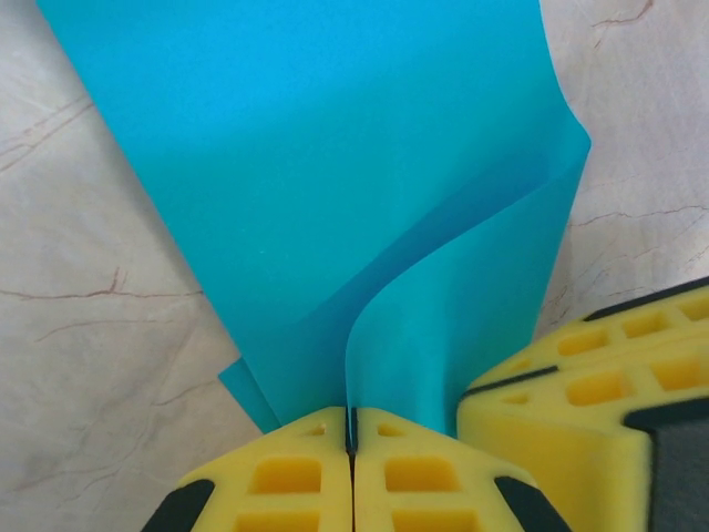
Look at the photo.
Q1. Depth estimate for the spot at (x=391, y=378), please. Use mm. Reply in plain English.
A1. The z-distance from the camera to the spot at (x=391, y=378) is 90 millimetres.

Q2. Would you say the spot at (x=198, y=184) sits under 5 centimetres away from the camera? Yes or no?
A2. No

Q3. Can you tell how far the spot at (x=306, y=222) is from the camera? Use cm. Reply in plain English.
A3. Measured from the camera, the spot at (x=306, y=222) is 8.2 centimetres away.

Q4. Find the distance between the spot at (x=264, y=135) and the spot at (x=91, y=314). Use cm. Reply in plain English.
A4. distance from the spot at (x=264, y=135) to the spot at (x=91, y=314) is roughly 4.2 centimetres

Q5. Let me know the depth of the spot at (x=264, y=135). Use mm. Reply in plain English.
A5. The distance from the camera to the spot at (x=264, y=135) is 76 millimetres.

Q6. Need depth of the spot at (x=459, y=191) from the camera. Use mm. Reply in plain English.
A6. The camera is separated from the spot at (x=459, y=191) by 96 millimetres.

